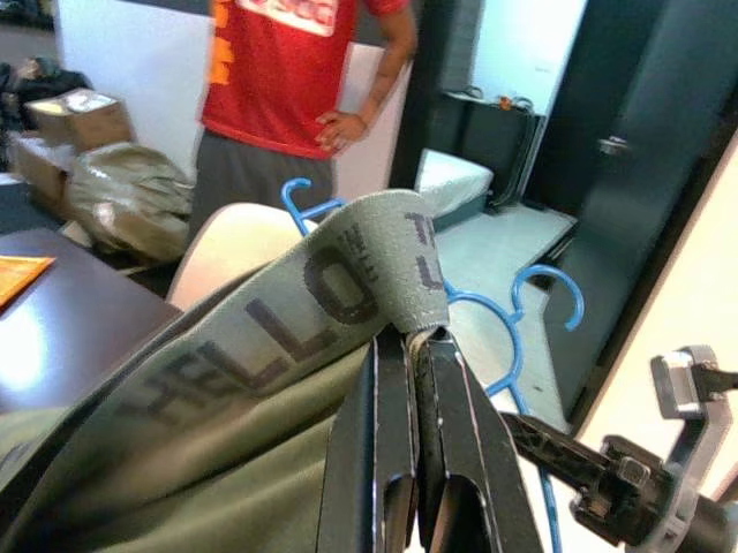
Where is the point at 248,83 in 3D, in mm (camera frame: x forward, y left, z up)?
(1079, 292, 437)

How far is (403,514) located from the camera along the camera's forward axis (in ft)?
0.207

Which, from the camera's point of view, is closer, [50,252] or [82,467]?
[82,467]

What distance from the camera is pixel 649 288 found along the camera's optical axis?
1.100 meters

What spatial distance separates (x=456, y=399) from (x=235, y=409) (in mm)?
67

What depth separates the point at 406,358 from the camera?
0.276ft

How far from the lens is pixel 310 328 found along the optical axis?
108 millimetres

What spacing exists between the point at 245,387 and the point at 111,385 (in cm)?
4.0

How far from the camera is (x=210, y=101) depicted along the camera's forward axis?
3.661 feet

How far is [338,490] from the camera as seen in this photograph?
0.064 m

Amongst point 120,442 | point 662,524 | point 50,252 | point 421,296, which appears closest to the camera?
point 421,296

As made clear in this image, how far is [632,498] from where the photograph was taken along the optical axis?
245 millimetres

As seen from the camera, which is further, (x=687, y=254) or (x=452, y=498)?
(x=687, y=254)

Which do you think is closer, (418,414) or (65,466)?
(418,414)

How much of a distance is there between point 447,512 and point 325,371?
0.051 metres

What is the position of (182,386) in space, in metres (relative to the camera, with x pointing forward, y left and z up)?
(0.119, 0.049, -0.029)

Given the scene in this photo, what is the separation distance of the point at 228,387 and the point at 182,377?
0.012 m

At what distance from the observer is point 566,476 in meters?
0.271

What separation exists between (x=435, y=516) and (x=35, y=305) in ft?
2.151

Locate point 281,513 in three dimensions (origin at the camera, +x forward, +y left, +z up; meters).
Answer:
(0.105, 0.021, -0.054)

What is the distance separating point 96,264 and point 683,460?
71.4cm

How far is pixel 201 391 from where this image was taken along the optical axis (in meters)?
0.119

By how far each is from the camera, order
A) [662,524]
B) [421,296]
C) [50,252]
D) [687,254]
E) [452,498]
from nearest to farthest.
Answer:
[452,498] → [421,296] → [662,524] → [50,252] → [687,254]
